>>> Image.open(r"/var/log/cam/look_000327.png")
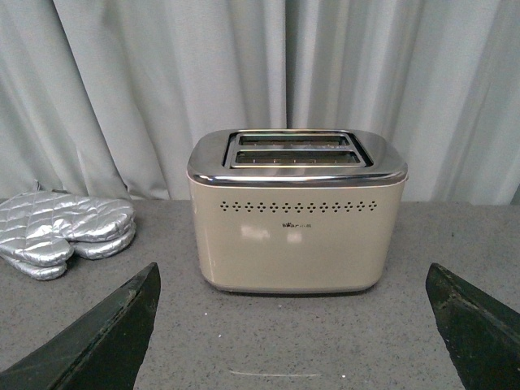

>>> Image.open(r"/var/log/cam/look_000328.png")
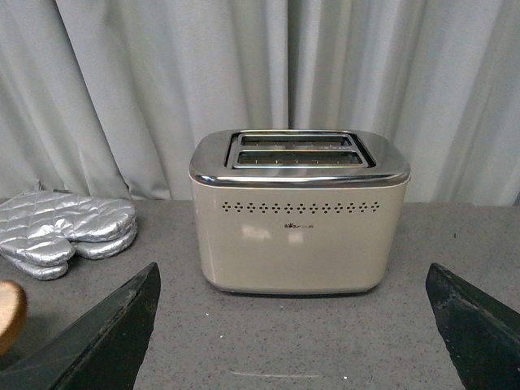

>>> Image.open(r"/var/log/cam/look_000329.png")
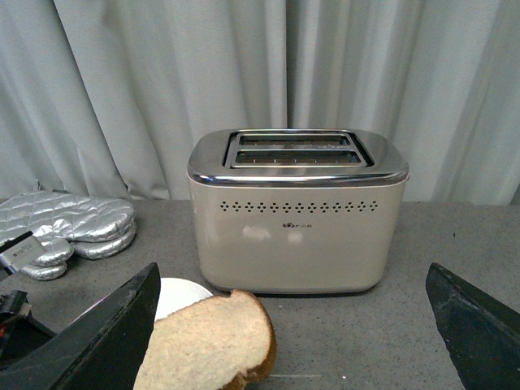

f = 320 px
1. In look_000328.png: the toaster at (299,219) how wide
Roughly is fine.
roughly 23 centimeters
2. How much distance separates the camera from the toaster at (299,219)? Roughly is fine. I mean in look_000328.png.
It's about 36 centimeters away.
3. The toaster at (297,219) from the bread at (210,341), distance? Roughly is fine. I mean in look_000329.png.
About 15 centimeters.
